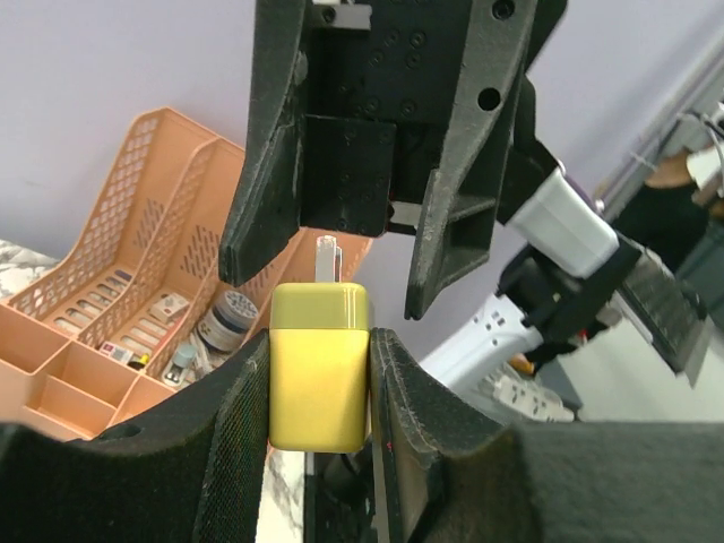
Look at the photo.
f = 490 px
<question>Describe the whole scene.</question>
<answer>A gripper at the bottom of the view holds a yellow block-shaped object with a metal piece on top, while another black gripper reaches down from above with its jaws open. Behind them, an orange plastic organizer with small items in it stands against a pale wall. White and black robot arm parts are blurred on the right.</answer>
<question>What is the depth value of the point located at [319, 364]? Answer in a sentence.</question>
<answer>The distance from the camera to the point located at [319, 364] comes out to 110 mm.</answer>
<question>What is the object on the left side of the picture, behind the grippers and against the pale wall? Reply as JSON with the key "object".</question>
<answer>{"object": "orange plastic organizer basket with compartments"}</answer>
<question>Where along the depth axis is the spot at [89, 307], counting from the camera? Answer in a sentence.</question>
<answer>The estimated depth of the spot at [89, 307] from the camera is 665 mm.</answer>
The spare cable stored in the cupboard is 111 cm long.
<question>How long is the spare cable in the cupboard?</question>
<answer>111 cm</answer>
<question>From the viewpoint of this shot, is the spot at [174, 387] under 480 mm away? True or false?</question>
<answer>false</answer>
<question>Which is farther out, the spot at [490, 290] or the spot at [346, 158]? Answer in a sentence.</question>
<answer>Between the spot at [490, 290] and the spot at [346, 158], the object deeper in the scene is the spot at [490, 290].</answer>
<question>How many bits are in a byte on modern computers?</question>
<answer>Eight bits</answer>
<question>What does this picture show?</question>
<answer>It shows a yellow block-shaped object held in one black gripper while a second, open gripper is just above it.</answer>
